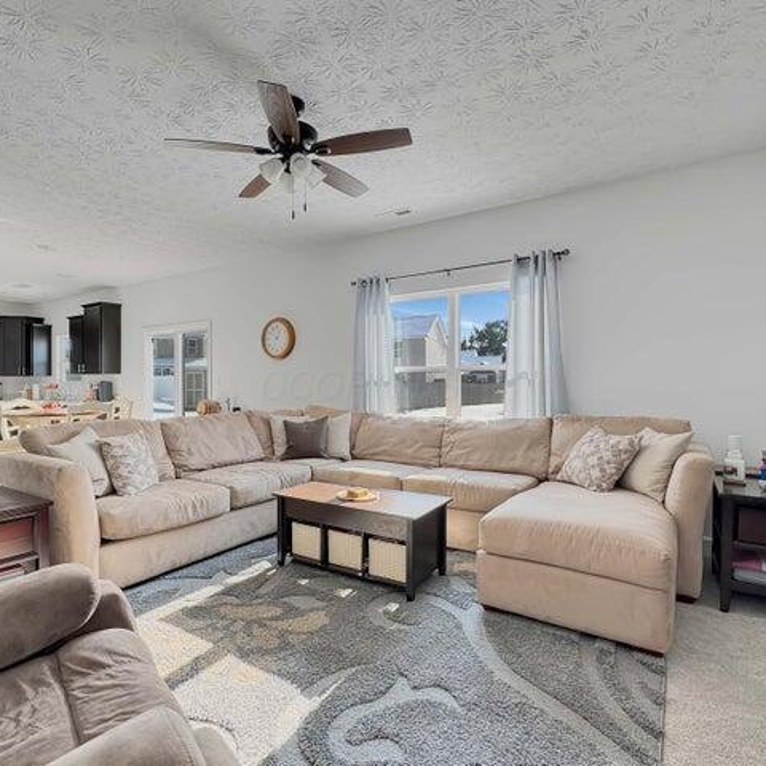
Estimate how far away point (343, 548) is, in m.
2.863
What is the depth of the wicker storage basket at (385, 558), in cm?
270.9
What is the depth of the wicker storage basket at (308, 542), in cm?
302.3
